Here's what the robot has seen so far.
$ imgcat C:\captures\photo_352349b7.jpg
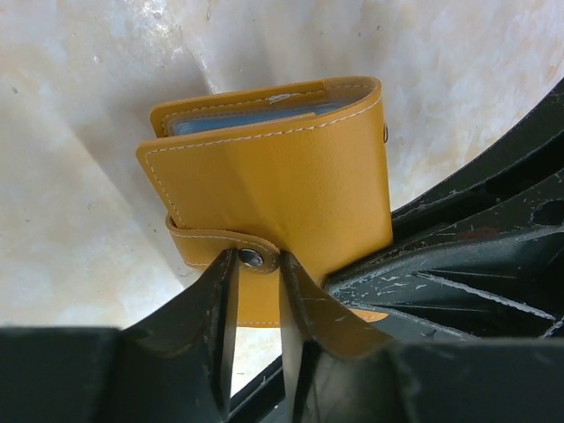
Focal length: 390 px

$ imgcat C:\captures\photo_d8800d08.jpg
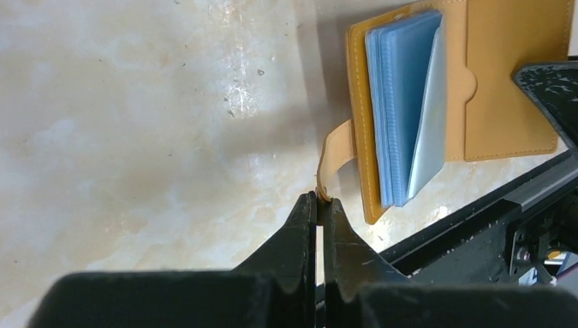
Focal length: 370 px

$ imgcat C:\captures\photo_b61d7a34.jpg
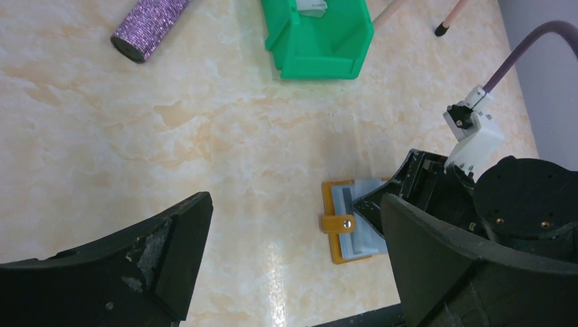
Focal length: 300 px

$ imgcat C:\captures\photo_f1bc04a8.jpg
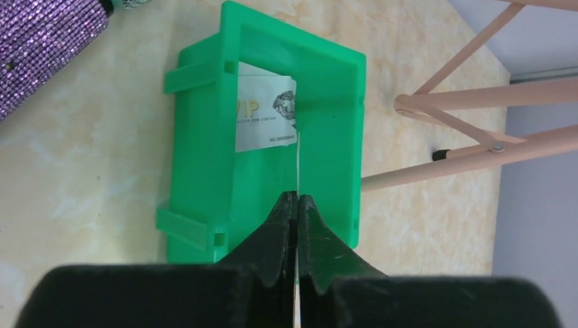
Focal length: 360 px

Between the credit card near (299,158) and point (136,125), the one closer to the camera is point (136,125).
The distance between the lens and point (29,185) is 195 mm.
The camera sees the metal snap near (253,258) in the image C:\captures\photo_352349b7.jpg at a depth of 140 mm.
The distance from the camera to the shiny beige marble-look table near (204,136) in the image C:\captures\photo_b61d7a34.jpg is 328 mm.
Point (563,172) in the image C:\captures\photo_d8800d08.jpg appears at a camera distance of 353 mm.
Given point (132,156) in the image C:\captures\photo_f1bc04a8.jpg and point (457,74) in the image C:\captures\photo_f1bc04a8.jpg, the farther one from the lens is point (457,74) in the image C:\captures\photo_f1bc04a8.jpg.
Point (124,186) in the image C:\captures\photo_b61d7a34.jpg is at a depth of 281 mm.
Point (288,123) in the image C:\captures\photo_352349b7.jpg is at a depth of 110 mm.
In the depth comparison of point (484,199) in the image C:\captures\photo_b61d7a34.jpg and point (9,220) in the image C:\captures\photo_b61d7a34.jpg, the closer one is point (484,199) in the image C:\captures\photo_b61d7a34.jpg.
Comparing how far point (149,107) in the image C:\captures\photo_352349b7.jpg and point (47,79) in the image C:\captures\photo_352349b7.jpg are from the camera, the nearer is point (47,79) in the image C:\captures\photo_352349b7.jpg.
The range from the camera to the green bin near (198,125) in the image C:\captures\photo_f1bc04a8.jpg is 208 mm.
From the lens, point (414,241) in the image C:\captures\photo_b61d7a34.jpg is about 105 mm away.
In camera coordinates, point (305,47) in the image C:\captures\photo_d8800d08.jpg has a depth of 175 mm.
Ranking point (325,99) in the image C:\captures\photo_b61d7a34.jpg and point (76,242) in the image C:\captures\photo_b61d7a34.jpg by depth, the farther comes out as point (325,99) in the image C:\captures\photo_b61d7a34.jpg.
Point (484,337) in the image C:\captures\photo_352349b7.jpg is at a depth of 153 mm.
